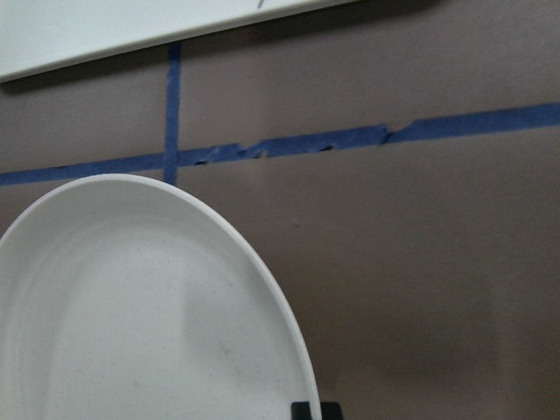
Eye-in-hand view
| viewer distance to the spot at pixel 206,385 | 7.4 inches |
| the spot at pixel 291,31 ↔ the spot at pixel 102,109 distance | 5.2 inches |
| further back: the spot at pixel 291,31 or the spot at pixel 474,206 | the spot at pixel 291,31 |
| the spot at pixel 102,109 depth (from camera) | 10.2 inches |
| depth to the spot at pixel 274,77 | 8.3 inches |
